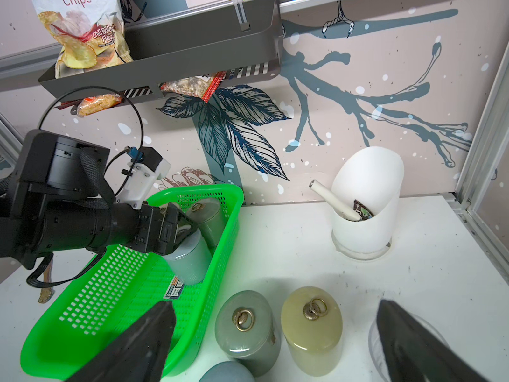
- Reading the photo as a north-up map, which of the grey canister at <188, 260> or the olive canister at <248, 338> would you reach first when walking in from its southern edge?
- The olive canister.
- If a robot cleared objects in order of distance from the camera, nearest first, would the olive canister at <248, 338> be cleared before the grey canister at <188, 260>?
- Yes.
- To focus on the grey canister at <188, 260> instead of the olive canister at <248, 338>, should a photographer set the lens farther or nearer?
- Farther.
